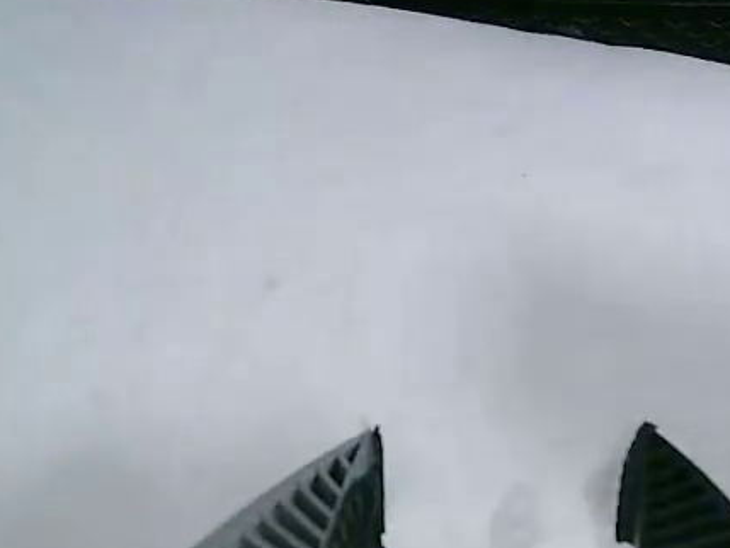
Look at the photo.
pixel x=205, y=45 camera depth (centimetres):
34
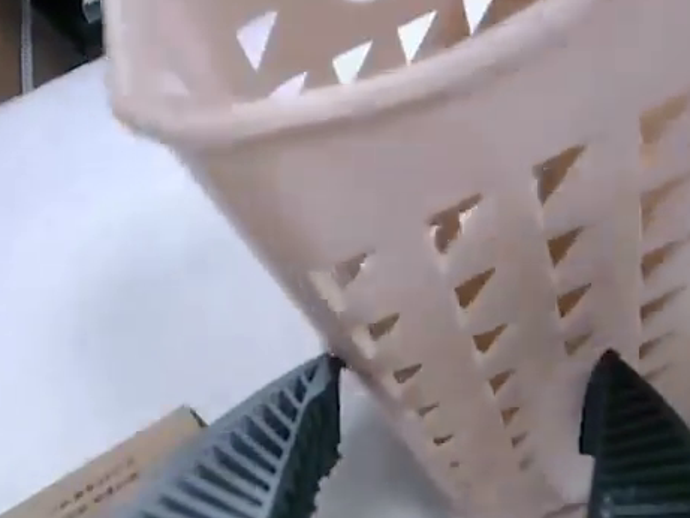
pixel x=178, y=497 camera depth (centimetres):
9
